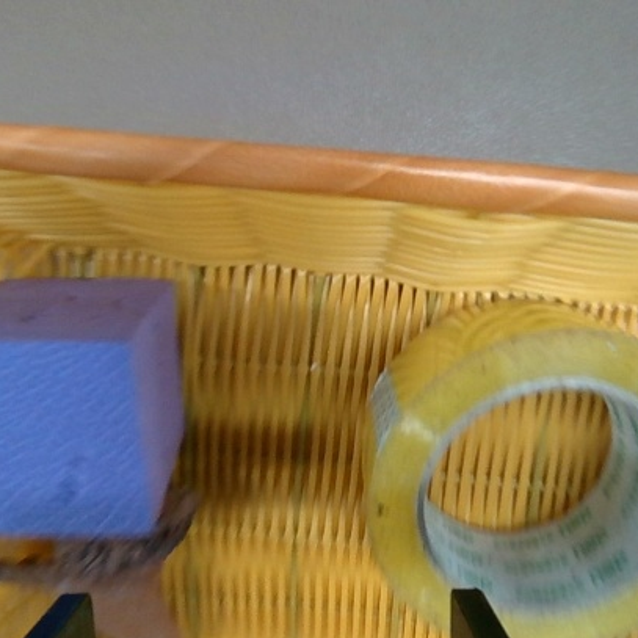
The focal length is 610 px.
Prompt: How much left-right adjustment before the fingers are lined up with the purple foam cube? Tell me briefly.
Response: Roughly 2.4 in left.

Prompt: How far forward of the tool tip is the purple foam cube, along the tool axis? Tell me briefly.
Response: Something like 0.2 in.

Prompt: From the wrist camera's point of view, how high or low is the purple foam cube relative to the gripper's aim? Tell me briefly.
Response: Roughly 2.1 in up.

